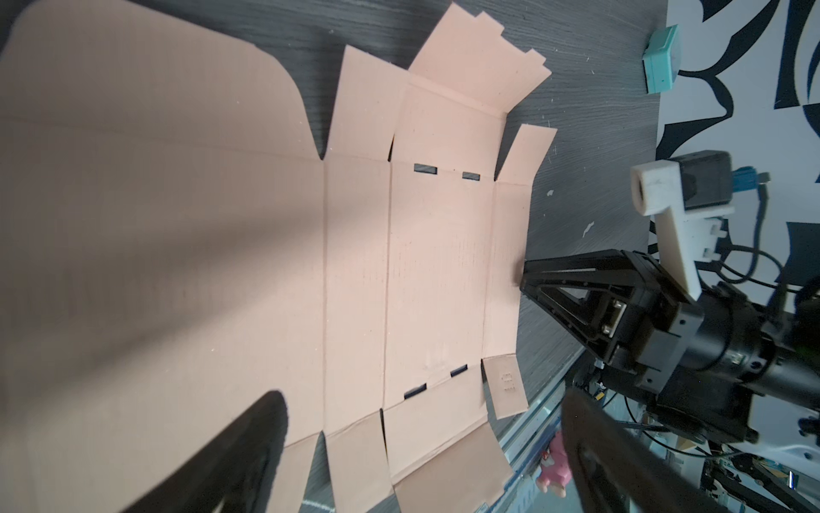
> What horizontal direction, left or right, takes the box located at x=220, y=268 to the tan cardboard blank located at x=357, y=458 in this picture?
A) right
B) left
A) right
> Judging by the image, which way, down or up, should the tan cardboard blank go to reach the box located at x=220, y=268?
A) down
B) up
B) up
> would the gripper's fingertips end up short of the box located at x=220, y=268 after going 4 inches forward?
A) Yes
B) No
B) No
